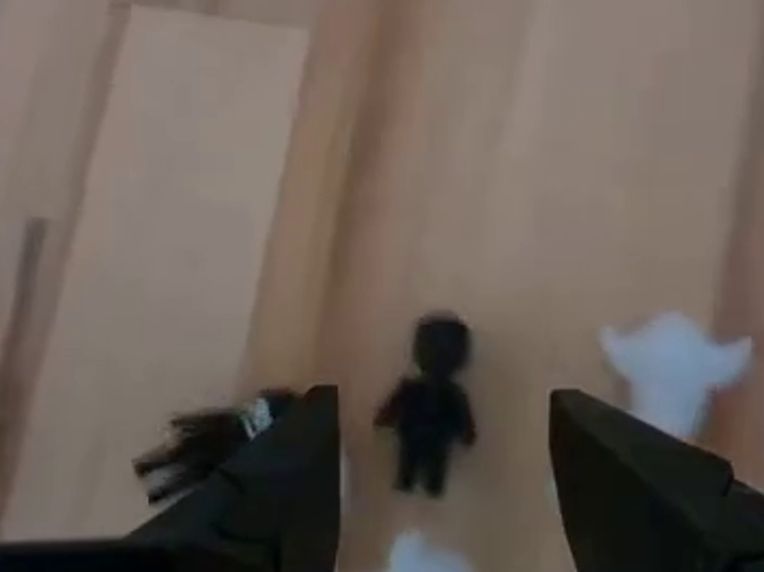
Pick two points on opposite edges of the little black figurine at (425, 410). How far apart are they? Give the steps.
Physical size ≈ 3.4 cm
Endpoints: (425, 317), (425, 491)
Apparent size = 491 - 317 = 174 px
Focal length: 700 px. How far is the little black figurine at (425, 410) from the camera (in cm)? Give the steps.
Distance = focal length * physical size / apparent size = 700 * 3.4 / 174 = 13.7 cm
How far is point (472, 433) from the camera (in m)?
0.138
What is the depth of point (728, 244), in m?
0.140
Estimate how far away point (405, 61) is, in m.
0.146
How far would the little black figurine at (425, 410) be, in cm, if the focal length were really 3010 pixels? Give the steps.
Distance = focal length * physical size / apparent size = 3010 * 3.4 / 174 = 58.8 cm
